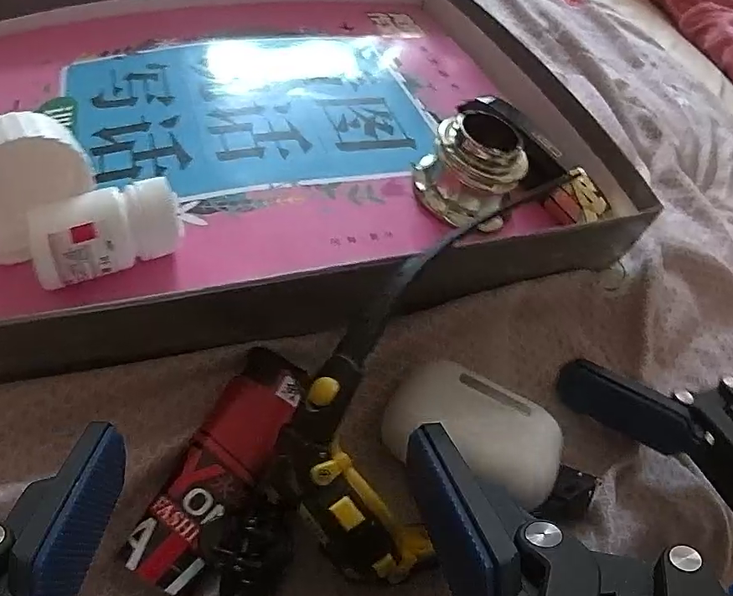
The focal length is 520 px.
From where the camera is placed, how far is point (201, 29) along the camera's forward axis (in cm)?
24.6

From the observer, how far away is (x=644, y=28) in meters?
0.50

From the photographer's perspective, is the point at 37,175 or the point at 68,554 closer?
the point at 68,554

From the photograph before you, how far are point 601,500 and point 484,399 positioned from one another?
5.8 cm

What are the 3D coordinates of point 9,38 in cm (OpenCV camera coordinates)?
(-19.4, -15.0, 21.3)

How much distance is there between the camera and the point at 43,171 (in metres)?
0.13

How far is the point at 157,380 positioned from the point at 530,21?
0.39 meters

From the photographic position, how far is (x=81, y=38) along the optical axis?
0.22 metres

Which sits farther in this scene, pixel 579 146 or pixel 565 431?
pixel 579 146

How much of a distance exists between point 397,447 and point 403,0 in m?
0.29

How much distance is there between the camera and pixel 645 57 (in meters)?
0.41

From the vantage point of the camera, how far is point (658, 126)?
31.5cm

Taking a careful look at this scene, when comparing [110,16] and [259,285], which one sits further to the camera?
[110,16]

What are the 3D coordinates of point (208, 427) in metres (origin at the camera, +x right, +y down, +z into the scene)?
(-0.044, 0.037, 0.139)

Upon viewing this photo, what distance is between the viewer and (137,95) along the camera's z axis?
206mm

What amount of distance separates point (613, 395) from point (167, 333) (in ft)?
0.48

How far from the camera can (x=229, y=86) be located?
0.22m

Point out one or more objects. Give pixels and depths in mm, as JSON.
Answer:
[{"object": "yellow watch", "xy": [354, 505], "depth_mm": 105}, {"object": "black clip", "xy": [250, 568], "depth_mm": 113}, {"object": "red packet", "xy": [220, 476], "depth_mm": 131}]
